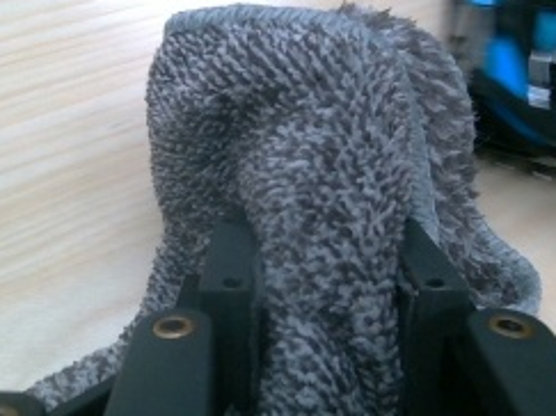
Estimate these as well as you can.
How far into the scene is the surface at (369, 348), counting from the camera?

7.5 centimetres

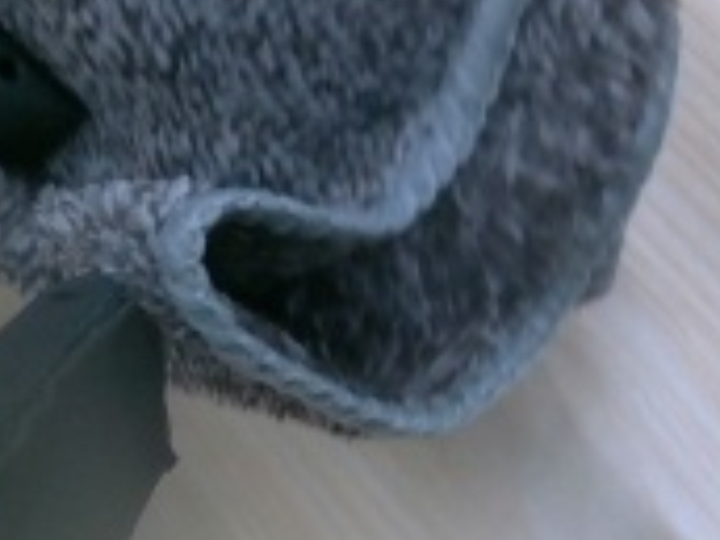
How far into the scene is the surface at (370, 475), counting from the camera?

16.0 centimetres

